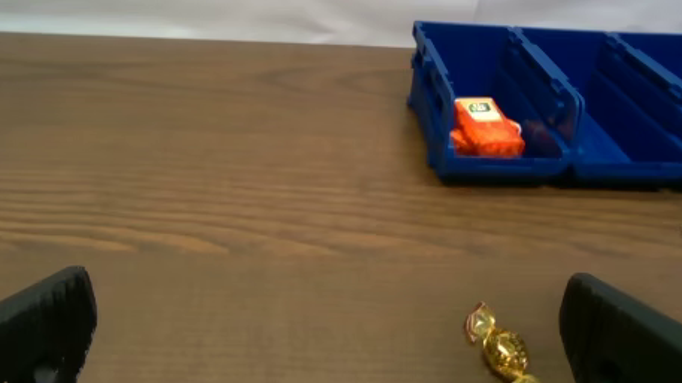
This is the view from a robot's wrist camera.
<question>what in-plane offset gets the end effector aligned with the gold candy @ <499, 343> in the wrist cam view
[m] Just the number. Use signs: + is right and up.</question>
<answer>(+0.091, -0.150)</answer>
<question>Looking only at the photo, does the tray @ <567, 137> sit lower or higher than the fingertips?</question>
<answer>Higher</answer>
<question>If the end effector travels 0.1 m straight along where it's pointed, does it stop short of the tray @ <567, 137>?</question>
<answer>Yes</answer>
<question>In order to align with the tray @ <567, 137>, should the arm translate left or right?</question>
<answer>right</answer>
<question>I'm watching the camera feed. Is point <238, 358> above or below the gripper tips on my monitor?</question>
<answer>Below</answer>
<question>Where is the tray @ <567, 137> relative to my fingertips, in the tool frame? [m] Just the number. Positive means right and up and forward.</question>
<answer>(+0.169, -0.095, +0.256)</answer>
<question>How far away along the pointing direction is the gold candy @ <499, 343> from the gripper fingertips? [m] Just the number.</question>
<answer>0.116</answer>
